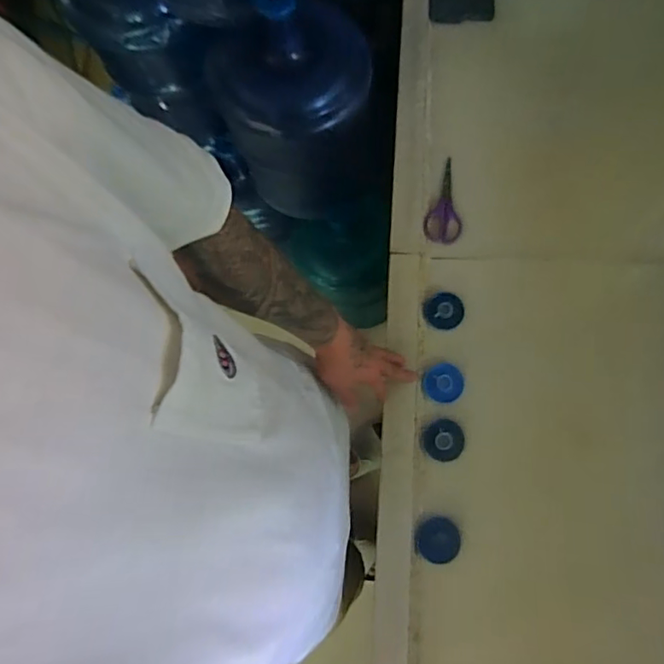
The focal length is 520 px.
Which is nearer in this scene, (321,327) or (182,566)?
(182,566)

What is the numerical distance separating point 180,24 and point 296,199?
337 millimetres

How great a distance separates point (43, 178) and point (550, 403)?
2.314ft

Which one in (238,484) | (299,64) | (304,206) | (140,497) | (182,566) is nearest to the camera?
(140,497)

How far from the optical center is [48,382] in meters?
0.20

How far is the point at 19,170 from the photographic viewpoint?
0.21 m

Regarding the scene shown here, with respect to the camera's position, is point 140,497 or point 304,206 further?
point 304,206

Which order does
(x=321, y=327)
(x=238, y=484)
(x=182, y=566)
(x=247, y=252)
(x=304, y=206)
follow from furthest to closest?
(x=304, y=206), (x=321, y=327), (x=247, y=252), (x=238, y=484), (x=182, y=566)

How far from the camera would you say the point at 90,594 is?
22.0cm

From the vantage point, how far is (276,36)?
29.73 inches

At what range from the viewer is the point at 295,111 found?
79.5cm

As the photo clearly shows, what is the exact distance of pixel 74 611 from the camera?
215 millimetres

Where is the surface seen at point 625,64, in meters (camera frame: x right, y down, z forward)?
(0.513, -0.468, 0.811)

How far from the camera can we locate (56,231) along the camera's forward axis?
0.22m

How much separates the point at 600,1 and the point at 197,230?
91.6 centimetres

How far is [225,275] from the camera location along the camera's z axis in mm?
450

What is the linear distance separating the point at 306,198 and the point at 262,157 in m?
0.14

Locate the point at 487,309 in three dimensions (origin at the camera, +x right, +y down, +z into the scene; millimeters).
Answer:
(243, -37, 765)

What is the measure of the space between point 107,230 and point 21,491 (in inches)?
4.40

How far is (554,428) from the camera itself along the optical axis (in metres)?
0.74

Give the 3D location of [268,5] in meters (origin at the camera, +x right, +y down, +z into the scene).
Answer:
(-0.078, -0.438, 0.694)

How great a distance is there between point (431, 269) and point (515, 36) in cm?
46.6

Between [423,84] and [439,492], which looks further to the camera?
[423,84]
